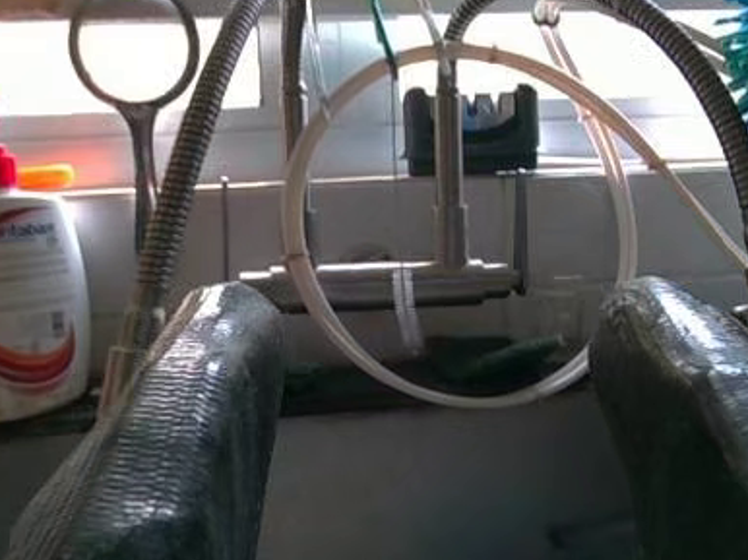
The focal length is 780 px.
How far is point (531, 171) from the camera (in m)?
0.52
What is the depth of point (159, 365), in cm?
7.4
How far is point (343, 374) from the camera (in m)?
0.47
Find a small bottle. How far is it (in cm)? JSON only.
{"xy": [0, 270], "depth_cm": 43.5}
